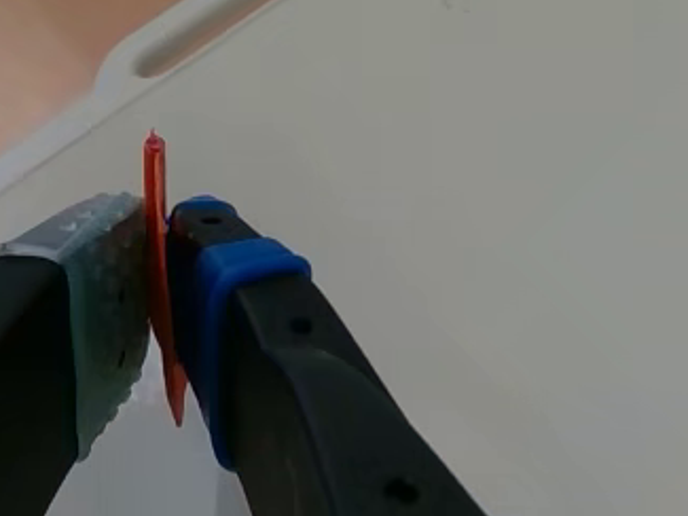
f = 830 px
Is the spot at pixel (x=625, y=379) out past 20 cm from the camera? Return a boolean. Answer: true
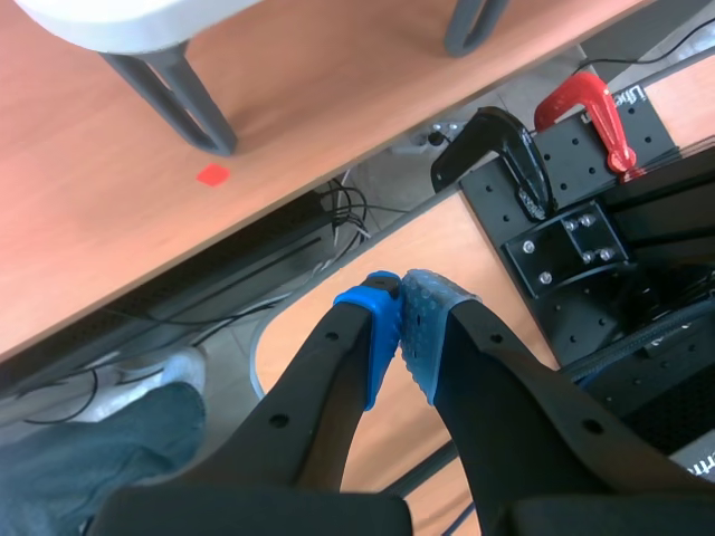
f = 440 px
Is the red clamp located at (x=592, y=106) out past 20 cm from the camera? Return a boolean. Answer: true
